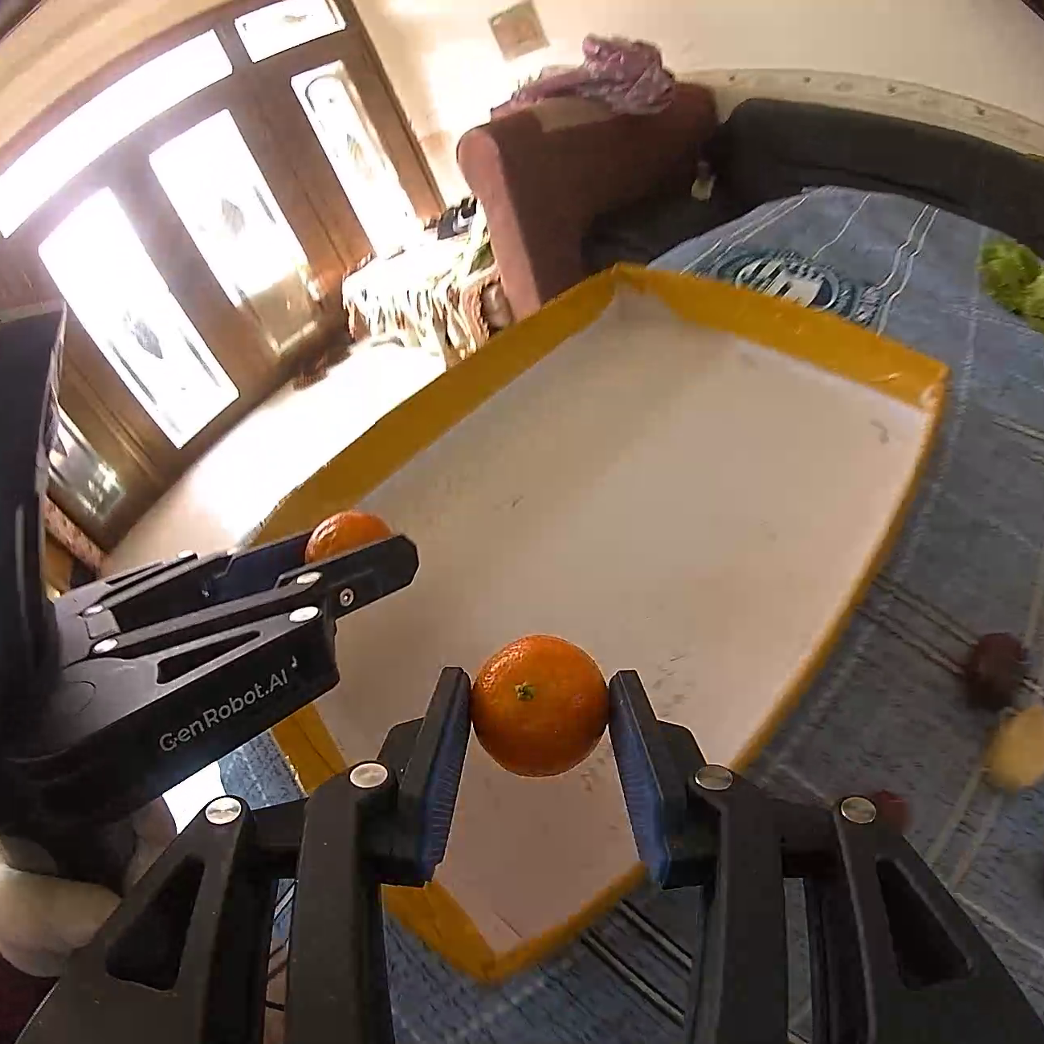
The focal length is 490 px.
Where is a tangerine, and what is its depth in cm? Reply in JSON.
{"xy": [540, 697], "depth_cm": 10.6}
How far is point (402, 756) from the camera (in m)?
0.086
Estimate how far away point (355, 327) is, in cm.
241.2
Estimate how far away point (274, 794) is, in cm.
16.6
